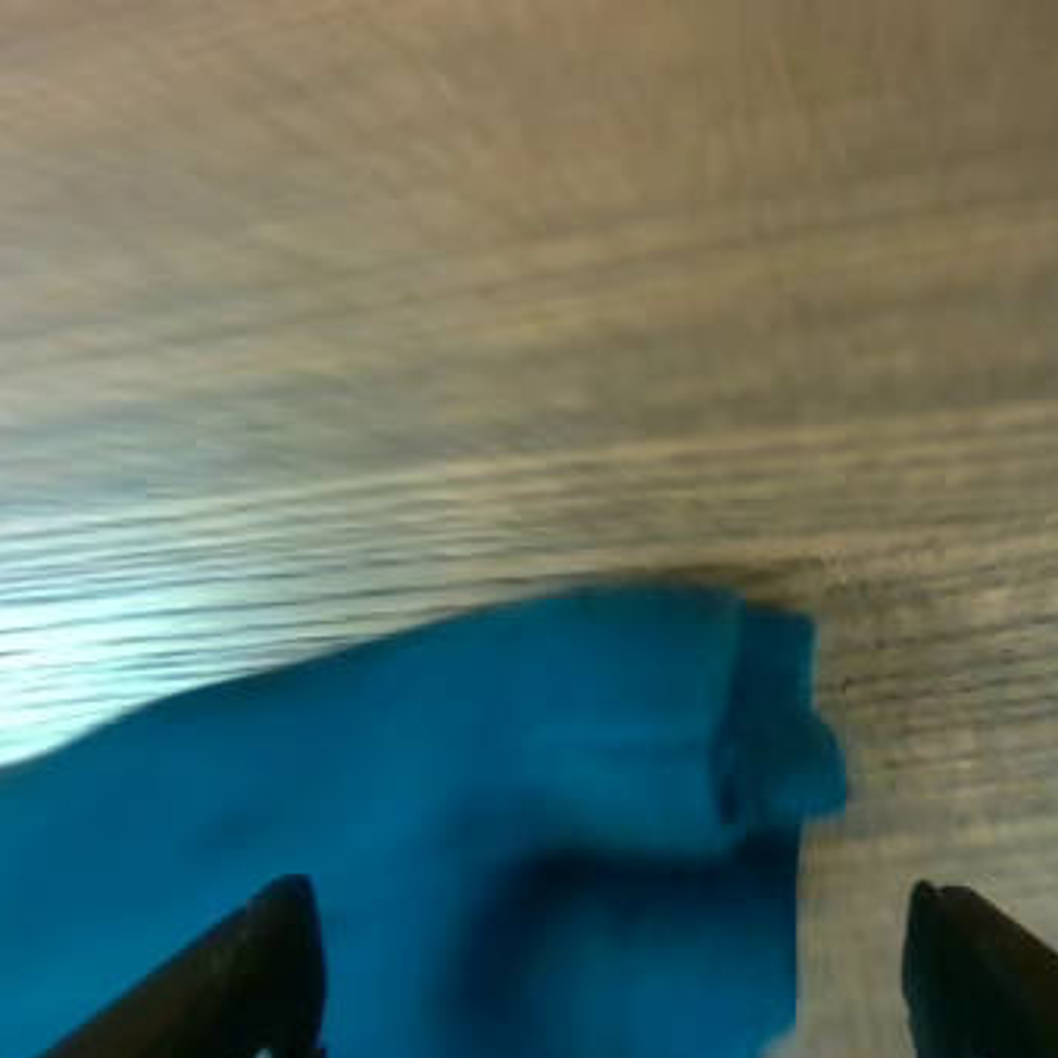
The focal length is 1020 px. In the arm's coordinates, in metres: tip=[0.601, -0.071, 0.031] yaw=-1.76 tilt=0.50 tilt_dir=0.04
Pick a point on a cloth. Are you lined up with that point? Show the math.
Cloth: at (538, 775)
Where the gripper would land: (667, 854)
Offset right in the picture ≈ -0.016 m
Offset up in the picture ≈ 0.009 m
Picture right, in the arm's axes = (cos(yaw), sin(yaw)) = (cos(-1.76), sin(-1.76)) = (-0.188, -0.982)
Picture up, in the arm's axes = (-sin(yaw), cos(yaw)) = (0.982, -0.188)
Move = offset right × picture right + offset up × picture up = -0.016 × (-0.188, -0.982) + 0.009 × (0.982, -0.188) = (0.012, 0.014) m
Goal = tip + move = (0.601, -0.071) + (0.012, 0.014) = (0.613, -0.057) m
Distance to move = √(0.012² + 0.014²) = 0.018 m
Lined up (within 0.02 m)? 0.018 < 0.02, so yes
